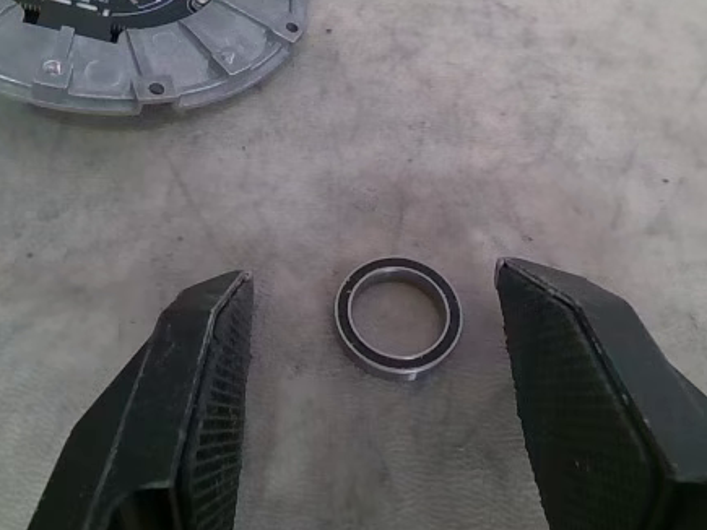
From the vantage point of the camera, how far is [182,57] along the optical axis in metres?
0.120

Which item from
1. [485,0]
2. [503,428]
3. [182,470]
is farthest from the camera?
[485,0]

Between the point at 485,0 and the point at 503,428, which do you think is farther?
the point at 485,0

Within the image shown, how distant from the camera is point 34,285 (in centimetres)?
10.4

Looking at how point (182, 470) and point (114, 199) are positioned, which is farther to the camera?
point (114, 199)

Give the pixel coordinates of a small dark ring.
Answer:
(400, 312)

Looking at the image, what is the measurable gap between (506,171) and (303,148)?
4.2 centimetres

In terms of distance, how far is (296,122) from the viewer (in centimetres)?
13.0

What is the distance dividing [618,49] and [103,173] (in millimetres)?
123

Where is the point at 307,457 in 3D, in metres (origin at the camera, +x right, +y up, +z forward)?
(-0.007, -0.029, 0.099)

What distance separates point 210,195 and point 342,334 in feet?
0.119

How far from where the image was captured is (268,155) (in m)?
0.125

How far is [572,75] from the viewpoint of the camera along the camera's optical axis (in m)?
0.150

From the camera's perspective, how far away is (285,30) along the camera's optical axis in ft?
0.435

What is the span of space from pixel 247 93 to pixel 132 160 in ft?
0.094

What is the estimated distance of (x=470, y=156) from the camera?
0.439 feet

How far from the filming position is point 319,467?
0.098 m

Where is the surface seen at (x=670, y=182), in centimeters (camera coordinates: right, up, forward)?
(6.8, 1.8, 14.0)
